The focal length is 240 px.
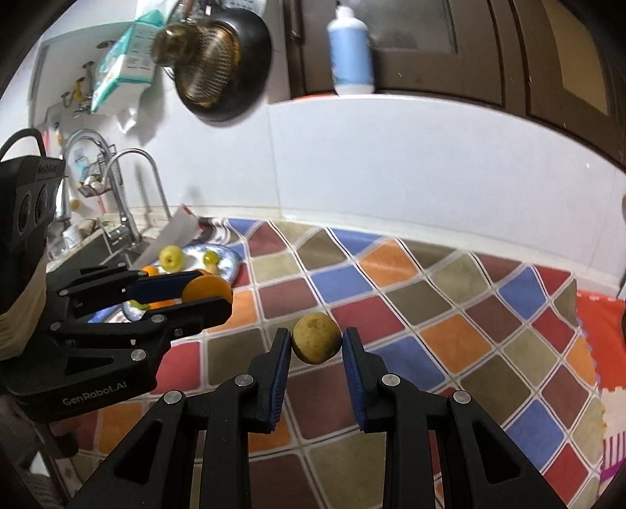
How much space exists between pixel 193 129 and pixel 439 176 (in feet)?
1.500

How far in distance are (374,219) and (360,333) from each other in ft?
0.603

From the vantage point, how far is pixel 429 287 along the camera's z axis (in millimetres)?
302

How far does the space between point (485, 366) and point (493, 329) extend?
0.059 m

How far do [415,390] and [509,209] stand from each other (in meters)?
0.327

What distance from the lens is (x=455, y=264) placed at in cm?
29.3

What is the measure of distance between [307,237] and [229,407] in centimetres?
33.5

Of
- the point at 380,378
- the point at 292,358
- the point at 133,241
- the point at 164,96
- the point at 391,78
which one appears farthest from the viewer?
the point at 133,241

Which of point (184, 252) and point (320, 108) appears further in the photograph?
point (184, 252)

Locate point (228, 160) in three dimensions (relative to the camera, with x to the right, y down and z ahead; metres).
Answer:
(-0.165, -0.205, 0.399)

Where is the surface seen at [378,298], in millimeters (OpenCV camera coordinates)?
(79, 36, 296)

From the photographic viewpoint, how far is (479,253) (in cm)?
28.2

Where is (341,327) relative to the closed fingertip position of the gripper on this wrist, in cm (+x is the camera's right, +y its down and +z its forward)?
(2.7, 2.8, 13.2)

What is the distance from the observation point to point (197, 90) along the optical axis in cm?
28.5

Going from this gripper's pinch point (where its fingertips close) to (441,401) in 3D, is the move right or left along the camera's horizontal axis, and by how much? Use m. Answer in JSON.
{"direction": "right", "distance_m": 0.041}

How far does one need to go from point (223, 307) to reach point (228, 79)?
1.126ft

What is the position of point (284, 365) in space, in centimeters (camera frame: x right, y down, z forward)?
(-1.3, 3.9, 9.3)

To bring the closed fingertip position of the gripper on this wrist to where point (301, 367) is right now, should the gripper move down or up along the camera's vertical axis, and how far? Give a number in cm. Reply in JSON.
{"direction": "down", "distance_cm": 5.9}

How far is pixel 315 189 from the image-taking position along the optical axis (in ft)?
1.213

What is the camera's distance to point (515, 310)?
24.2 centimetres

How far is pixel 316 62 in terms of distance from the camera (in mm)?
295

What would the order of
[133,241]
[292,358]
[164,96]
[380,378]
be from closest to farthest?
1. [380,378]
2. [292,358]
3. [164,96]
4. [133,241]

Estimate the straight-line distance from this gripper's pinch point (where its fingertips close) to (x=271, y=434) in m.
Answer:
0.115

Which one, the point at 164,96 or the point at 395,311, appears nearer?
the point at 395,311

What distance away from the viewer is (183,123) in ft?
1.259

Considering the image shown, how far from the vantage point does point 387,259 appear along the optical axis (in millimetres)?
335
